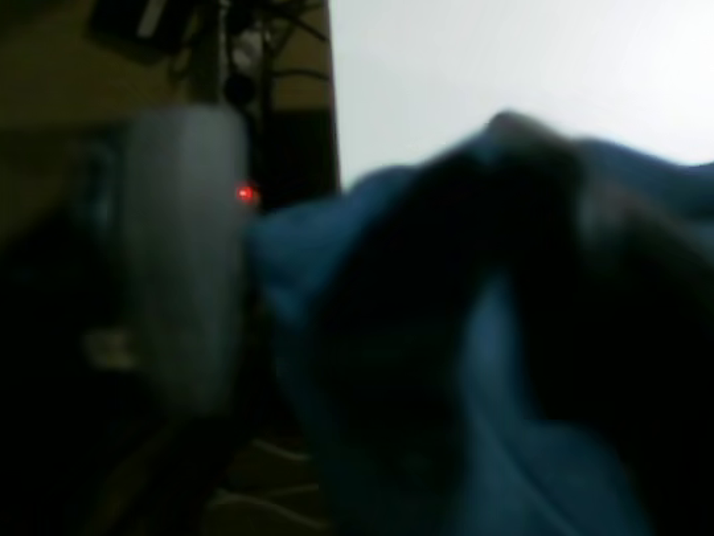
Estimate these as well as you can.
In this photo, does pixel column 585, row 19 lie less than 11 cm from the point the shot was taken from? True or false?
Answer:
False
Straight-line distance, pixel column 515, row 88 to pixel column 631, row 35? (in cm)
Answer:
About 3.1 cm
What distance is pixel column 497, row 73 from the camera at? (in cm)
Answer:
About 17.3 cm
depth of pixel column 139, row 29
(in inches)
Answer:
About 34.9 in
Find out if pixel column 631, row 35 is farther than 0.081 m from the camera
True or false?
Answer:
True
